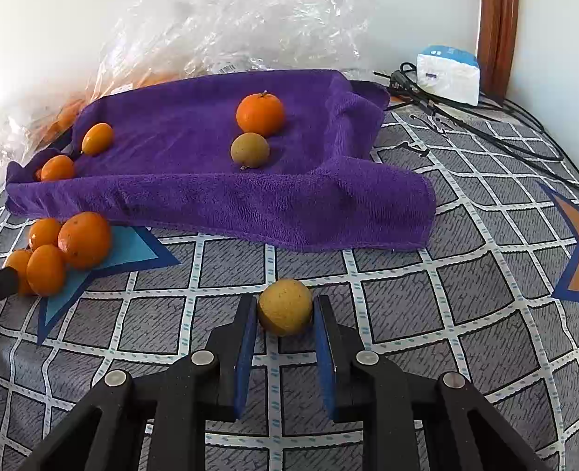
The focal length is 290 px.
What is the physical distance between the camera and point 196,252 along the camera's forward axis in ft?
0.540

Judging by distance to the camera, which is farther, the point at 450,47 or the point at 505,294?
the point at 450,47

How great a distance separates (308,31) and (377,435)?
42.2 cm

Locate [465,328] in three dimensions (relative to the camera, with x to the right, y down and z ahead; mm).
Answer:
(85, 45, 115)

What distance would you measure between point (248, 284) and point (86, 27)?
1.810ft

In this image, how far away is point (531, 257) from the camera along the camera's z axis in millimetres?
133

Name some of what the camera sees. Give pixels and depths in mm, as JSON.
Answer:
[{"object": "small yellow fruit", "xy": [285, 307], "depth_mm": 109}]

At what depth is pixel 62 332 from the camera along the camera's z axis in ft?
0.410

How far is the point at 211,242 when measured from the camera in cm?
16.8

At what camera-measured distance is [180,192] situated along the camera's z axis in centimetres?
15.8

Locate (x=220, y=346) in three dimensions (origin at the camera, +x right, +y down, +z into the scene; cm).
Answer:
(-2.1, 3.4, 8.3)

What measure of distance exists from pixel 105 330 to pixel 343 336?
0.127m

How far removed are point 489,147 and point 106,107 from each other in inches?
18.48

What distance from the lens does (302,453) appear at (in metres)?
0.090

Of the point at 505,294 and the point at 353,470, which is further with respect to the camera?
the point at 505,294

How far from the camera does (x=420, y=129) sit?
0.789ft

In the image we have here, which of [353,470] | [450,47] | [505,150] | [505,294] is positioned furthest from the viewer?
[450,47]

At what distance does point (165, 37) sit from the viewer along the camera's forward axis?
1.095ft
